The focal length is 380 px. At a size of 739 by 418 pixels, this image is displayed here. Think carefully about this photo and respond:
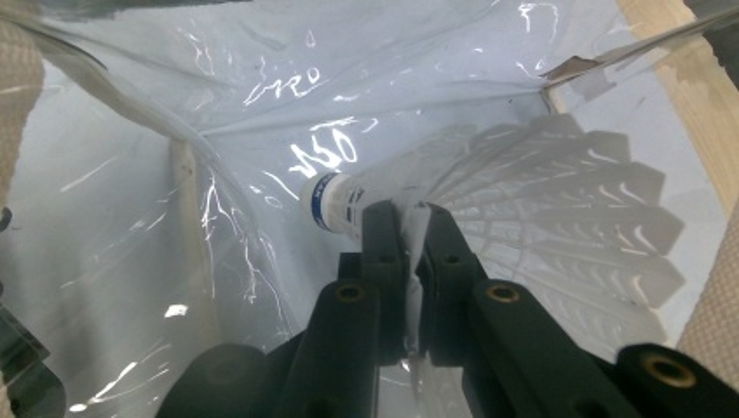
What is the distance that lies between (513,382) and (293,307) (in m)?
0.16

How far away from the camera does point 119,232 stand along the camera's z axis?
0.20 m

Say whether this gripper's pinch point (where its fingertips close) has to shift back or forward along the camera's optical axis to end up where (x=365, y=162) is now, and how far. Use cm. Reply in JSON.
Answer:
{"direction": "forward", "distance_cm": 11.7}

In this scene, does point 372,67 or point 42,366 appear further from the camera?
point 372,67

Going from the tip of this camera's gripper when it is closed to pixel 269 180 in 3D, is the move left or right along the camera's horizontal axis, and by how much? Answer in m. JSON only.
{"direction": "left", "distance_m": 0.066}

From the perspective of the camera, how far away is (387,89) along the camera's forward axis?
0.805ft

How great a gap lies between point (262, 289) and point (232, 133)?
0.307 ft

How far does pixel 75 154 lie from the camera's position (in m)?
0.20

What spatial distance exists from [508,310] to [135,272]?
0.19 m

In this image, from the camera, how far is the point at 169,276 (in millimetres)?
196

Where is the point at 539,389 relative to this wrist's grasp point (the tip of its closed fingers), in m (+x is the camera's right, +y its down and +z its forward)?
(0.014, 0.017, -0.063)

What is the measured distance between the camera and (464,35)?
0.870 feet

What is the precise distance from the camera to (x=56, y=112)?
21.0 centimetres

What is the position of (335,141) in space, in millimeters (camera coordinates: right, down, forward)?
(-20, -40, 231)

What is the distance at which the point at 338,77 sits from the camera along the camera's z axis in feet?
0.80

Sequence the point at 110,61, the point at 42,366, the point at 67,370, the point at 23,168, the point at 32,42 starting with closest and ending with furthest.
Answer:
the point at 32,42, the point at 42,366, the point at 67,370, the point at 23,168, the point at 110,61

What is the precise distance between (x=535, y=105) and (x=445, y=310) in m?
0.23

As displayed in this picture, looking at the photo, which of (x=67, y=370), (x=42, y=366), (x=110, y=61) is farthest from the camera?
(x=110, y=61)

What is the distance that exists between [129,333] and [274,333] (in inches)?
2.77

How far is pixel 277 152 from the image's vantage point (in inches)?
8.81

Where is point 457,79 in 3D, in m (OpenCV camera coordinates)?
(0.059, -0.087, 0.254)

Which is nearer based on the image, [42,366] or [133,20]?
[42,366]

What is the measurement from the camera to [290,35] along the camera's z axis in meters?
0.25

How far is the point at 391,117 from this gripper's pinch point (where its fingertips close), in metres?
0.14

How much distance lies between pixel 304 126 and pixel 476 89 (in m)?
0.12

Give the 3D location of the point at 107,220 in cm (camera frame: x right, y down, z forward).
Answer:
(-13.8, 0.6, 19.9)
